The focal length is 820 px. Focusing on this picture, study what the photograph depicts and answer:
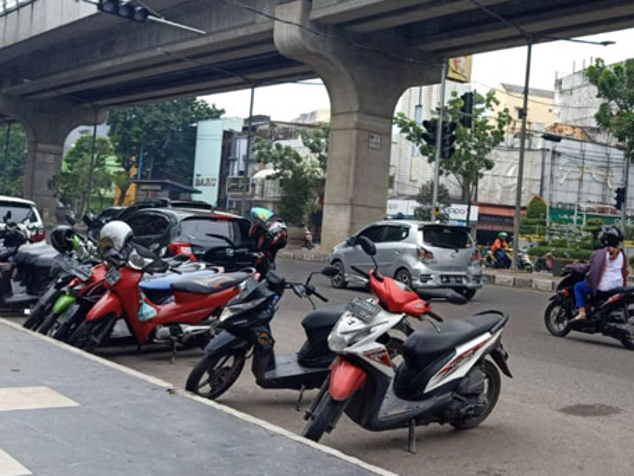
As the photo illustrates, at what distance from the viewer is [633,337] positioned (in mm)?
9747

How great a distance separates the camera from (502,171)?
53.4m

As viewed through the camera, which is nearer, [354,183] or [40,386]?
[40,386]

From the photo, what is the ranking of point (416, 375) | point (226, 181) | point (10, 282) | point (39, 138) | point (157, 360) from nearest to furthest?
point (416, 375), point (157, 360), point (10, 282), point (39, 138), point (226, 181)

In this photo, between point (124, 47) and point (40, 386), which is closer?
point (40, 386)

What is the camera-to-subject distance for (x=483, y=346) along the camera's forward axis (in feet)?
17.0

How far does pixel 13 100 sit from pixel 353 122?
80.2ft

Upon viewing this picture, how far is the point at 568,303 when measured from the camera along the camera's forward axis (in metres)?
10.5

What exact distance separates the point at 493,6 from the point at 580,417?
16.8m

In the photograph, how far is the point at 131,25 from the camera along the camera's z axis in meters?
29.6

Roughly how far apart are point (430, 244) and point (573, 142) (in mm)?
41698

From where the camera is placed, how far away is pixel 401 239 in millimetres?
15313

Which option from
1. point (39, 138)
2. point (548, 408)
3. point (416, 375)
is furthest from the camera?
point (39, 138)

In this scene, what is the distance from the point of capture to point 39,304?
323 inches

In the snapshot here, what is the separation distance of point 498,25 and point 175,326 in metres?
16.8

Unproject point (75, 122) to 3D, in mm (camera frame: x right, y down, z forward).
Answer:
(-13690, -6555, 47206)

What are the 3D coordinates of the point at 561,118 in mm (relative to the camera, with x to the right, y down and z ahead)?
(19124, -9345, 62901)

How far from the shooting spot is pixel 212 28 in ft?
83.7

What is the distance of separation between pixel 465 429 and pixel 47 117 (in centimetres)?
4390

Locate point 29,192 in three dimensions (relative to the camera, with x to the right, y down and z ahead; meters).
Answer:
(-16.07, -2.58, 46.82)

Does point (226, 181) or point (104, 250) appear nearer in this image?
point (104, 250)

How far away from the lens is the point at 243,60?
1198 inches

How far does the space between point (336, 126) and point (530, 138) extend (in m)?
32.1
